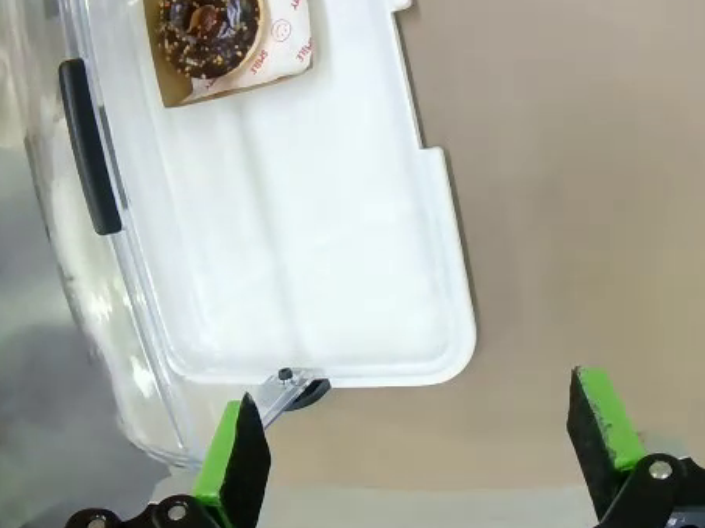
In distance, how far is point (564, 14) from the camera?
341 millimetres

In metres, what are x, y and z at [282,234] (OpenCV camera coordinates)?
(-0.058, -0.024, 0.462)

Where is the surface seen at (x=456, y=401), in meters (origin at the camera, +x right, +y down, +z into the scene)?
(0.087, 0.116, 0.462)

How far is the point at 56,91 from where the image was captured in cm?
26.3

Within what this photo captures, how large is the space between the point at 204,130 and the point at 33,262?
1.861 m

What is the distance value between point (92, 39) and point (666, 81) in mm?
489

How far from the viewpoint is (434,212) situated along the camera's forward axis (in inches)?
15.42

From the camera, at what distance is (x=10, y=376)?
230.4 centimetres

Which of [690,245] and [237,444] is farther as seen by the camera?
[690,245]

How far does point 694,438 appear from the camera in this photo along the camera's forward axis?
400 millimetres

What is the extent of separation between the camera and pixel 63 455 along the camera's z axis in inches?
91.84

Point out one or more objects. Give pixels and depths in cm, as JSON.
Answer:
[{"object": "paper", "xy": [279, 7], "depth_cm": 39.9}, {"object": "chocolate donut", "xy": [209, 11], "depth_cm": 39.6}]

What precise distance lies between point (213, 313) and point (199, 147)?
153mm

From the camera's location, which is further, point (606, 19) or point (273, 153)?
point (273, 153)

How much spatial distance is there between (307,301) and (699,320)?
317mm

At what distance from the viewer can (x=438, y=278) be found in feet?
1.380

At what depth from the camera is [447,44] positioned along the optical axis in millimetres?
375

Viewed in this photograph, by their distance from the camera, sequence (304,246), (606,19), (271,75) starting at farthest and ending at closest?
(304,246) → (271,75) → (606,19)
